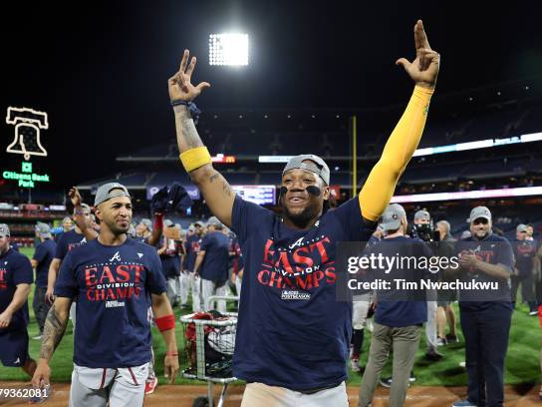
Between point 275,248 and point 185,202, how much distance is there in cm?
212

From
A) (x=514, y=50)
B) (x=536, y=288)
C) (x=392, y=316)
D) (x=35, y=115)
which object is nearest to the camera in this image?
(x=392, y=316)

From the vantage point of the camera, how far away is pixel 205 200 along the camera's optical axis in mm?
2352

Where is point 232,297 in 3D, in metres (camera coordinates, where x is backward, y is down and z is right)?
(-5.01, 1.08, -0.44)

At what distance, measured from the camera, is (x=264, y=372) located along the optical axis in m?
2.16

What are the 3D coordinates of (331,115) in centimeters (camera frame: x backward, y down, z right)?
(-4783, -973, 665)

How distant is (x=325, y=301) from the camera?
214 cm

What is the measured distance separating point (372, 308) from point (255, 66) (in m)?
38.2

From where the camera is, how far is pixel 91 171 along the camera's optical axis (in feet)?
183

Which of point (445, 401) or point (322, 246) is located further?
point (445, 401)

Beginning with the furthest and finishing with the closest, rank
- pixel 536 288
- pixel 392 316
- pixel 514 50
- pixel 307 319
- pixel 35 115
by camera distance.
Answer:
pixel 35 115 > pixel 514 50 > pixel 536 288 > pixel 392 316 > pixel 307 319

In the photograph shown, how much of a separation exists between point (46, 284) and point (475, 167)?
41.4 meters

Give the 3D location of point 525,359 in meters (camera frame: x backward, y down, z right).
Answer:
(-7.25, 2.63, 4.30)

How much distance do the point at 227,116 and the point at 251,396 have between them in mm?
48843

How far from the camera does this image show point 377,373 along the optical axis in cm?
476

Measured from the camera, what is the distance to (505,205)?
40192 millimetres

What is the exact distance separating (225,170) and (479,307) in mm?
46083

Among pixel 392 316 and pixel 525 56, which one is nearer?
pixel 392 316

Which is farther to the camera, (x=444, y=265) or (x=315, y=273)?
(x=444, y=265)

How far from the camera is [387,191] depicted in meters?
2.08

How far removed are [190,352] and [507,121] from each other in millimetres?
44650

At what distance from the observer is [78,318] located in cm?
341

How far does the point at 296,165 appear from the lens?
2298 millimetres
